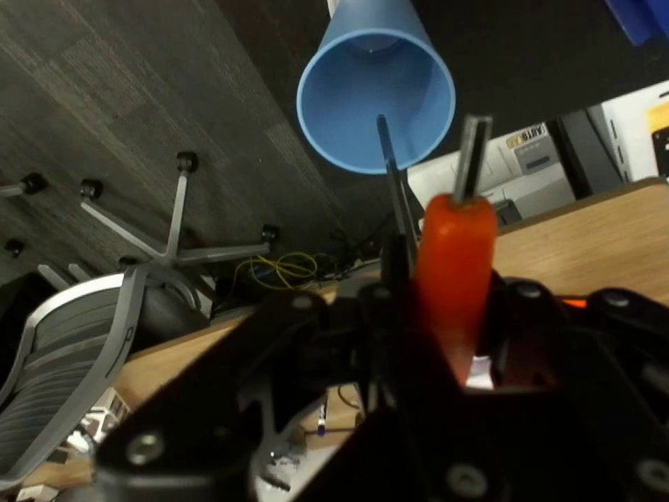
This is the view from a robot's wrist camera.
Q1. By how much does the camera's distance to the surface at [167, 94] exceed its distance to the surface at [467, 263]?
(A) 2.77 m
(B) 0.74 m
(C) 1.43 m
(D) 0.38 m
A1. C

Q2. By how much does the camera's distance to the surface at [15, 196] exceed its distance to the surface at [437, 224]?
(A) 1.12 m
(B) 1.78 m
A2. B

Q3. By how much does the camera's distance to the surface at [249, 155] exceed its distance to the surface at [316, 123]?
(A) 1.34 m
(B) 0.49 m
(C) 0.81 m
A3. A

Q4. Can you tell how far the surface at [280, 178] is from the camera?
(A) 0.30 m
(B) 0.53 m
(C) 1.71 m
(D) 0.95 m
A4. C

